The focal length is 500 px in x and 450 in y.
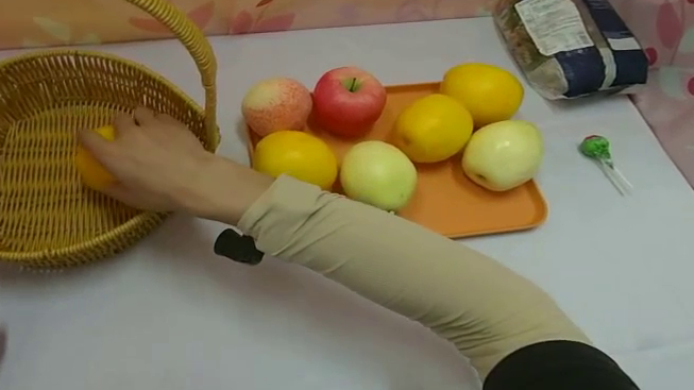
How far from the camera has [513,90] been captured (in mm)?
579

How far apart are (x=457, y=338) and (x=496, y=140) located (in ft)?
0.896

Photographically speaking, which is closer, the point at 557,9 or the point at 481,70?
the point at 481,70

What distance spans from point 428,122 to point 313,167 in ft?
0.455

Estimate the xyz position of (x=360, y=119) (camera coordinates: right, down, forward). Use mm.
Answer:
(13, -90, 539)

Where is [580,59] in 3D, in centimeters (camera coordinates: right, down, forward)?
(27.6, -18.4, 64.9)

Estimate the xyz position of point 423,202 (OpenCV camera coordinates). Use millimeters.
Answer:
(80, 8, 565)

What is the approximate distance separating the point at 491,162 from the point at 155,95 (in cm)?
35.9

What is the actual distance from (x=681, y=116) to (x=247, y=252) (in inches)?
21.79

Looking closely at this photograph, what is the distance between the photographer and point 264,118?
0.499 metres

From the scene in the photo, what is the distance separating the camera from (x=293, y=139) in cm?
48.6

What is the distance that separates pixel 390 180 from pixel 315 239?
0.541 feet

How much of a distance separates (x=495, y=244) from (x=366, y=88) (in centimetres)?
22.3

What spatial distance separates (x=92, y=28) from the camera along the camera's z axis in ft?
1.831

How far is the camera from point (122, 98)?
516mm

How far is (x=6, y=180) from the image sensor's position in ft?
1.520

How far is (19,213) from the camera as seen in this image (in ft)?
1.476

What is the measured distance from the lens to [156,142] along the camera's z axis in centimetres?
36.7

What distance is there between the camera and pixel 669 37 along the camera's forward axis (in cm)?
65.5
